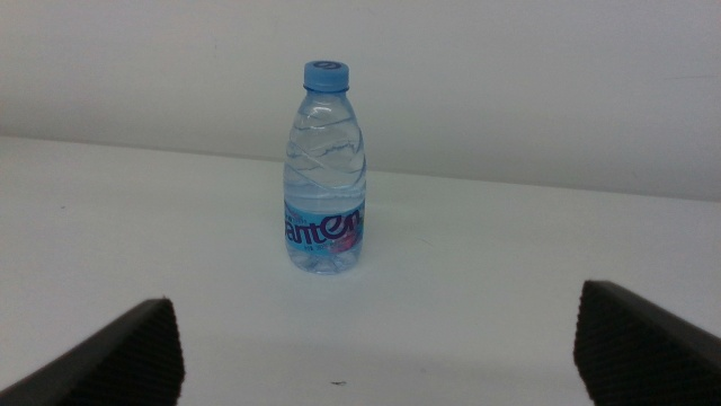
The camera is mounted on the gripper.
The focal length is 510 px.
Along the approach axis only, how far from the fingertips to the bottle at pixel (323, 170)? ~24.4 cm
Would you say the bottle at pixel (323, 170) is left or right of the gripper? left
